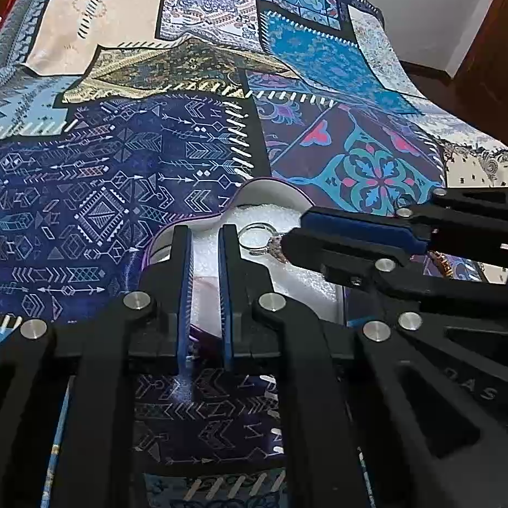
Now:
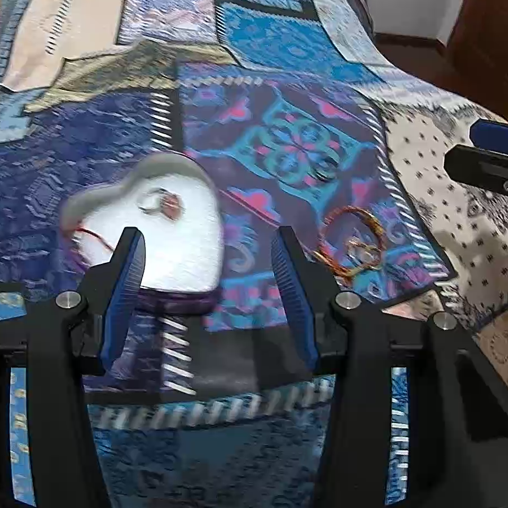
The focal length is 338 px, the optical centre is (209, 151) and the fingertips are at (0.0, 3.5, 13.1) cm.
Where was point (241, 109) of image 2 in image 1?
[321, 132]
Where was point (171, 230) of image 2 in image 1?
[285, 274]
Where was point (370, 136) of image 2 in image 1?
[436, 174]
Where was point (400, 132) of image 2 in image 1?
[457, 172]
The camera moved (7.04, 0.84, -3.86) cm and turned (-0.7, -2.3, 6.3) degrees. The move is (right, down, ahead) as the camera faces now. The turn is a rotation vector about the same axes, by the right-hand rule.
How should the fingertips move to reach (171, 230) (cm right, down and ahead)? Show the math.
Same point in image 1: (285, 274)
Lens distortion: small
Without the rotation = (285, 274) rotated by (0.7, 2.3, -6.3) degrees = (312, 261)
Parallax in x = 312 - 171 = 141 px
Pixels from centre = 312 - 209 = 103 px
Depth = (focal length × move right - pixels from centre × move ahead) / parallax = (338 × 7.04 - 103 × (-3.86)) / 141 = (2379.52 - (-397.58)) / 141 = 2777.1 / 141 = 19.7 cm
Right of the camera = (x - centre x) × depth / focal length = (171 - 209) × 19.7 / 338 = -2.2 cm
Down from the camera = (y - centre y) × depth / focal length = (230 - 151) × 19.7 / 338 = 4.6 cm
From the fingertips = (right, down, depth) - fingertips = (-2.2, 4.6, 19.7) - (0.0, 3.5, 13.1) = (-2.2, 1.1, 6.6) cm
Between the fingers? no
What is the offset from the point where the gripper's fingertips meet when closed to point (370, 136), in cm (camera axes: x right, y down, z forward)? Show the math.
Same point in image 1: (436, 174)
Lens distortion: too large to triangulate
Depth by eye ≈ 28.9 cm
Right of the camera ≈ 15.0 cm
Down from the camera ≈ -1.4 cm
From the fingertips = (right, down, depth) - fingertips = (15.0, -1.4, 28.9) - (0.0, 3.5, 13.1) = (15.0, -4.9, 15.8) cm
Between the fingers? no
